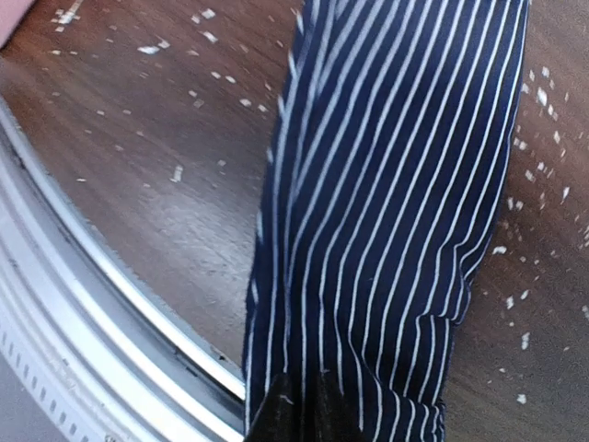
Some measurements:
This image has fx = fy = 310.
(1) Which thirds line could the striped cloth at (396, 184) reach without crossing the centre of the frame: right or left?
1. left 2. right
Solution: 2. right
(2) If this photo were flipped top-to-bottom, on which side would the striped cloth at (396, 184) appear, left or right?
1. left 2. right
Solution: 2. right
